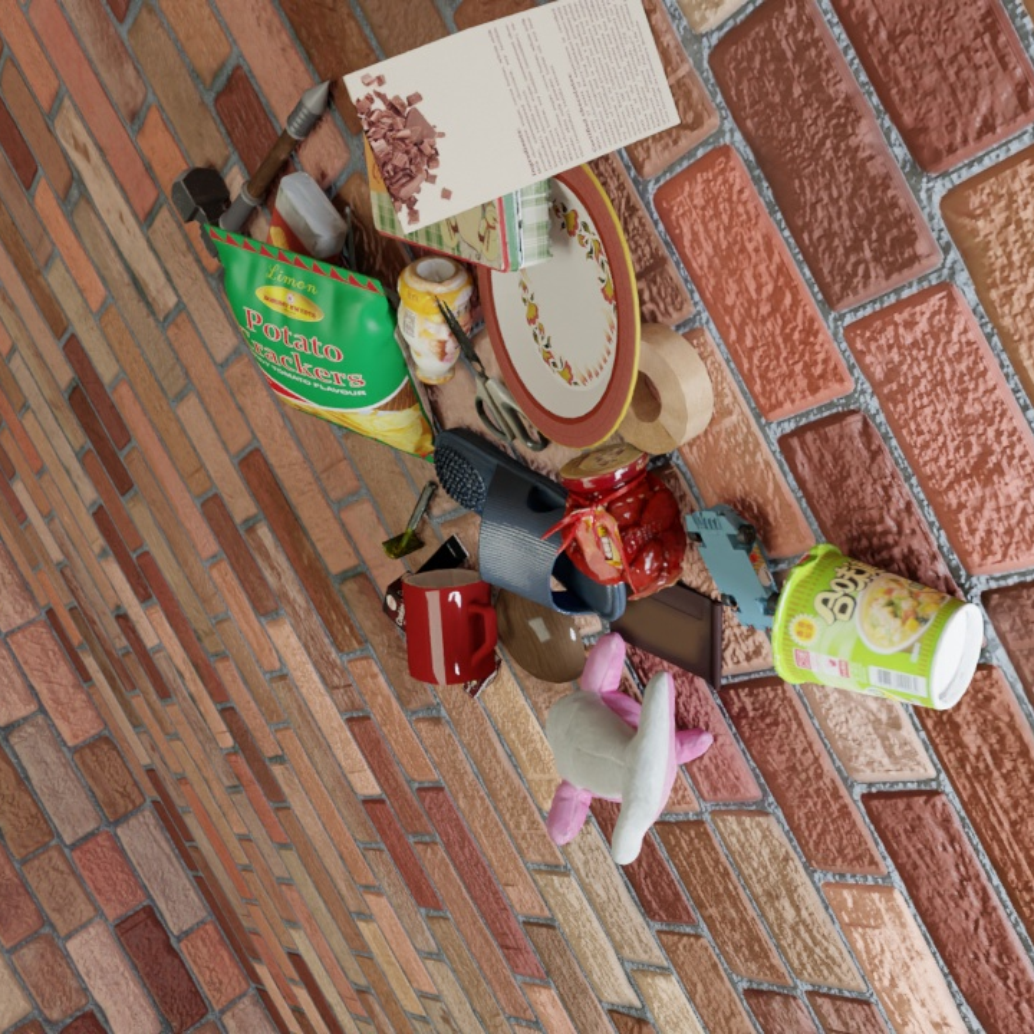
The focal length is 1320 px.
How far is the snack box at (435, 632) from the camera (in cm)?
139.2
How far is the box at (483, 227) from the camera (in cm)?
99.3
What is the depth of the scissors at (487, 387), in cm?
109.7
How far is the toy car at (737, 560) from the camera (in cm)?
98.0
